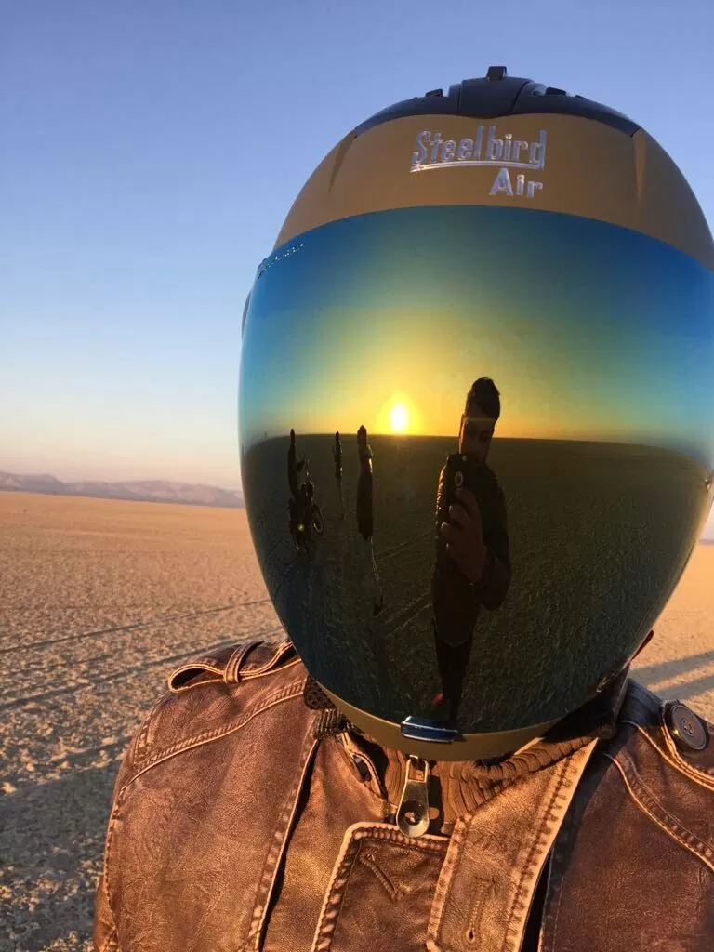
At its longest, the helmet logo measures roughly 0.070 m.
